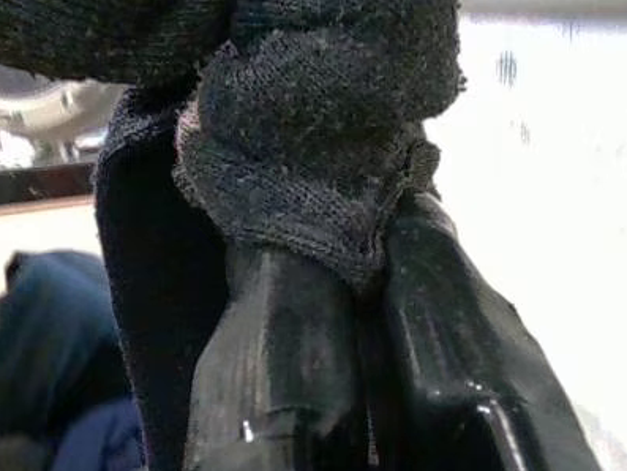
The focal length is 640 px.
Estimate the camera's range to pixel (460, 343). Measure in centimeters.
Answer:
Roughly 6.0cm.
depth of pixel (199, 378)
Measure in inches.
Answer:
Close to 2.5in.
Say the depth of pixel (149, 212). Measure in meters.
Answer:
That's 0.092m.
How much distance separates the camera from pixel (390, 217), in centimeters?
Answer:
7.5cm from the camera.
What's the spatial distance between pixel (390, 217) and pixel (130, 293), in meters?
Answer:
Around 0.046m, point to point.
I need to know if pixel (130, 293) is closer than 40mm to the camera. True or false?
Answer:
false
